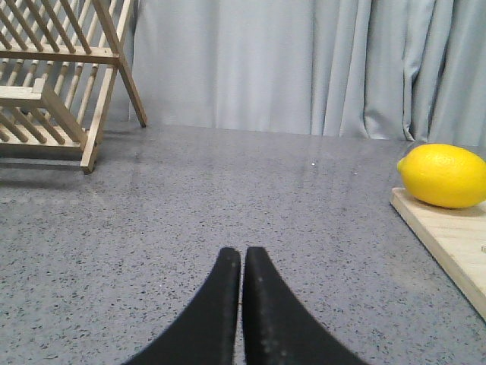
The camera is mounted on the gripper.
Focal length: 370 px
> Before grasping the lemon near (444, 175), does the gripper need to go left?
No
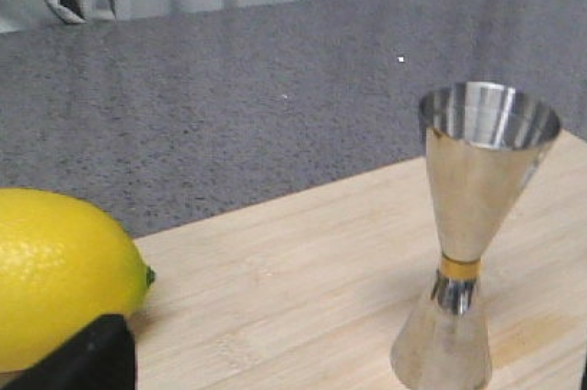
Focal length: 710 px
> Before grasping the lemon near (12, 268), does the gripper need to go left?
Yes
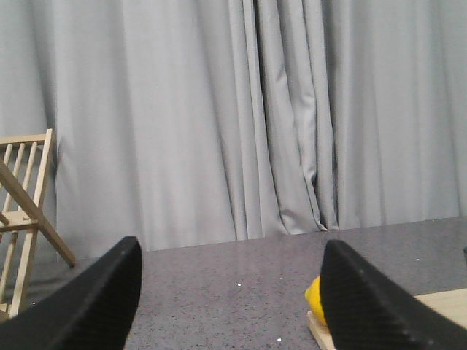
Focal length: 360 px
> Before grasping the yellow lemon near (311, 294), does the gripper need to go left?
No
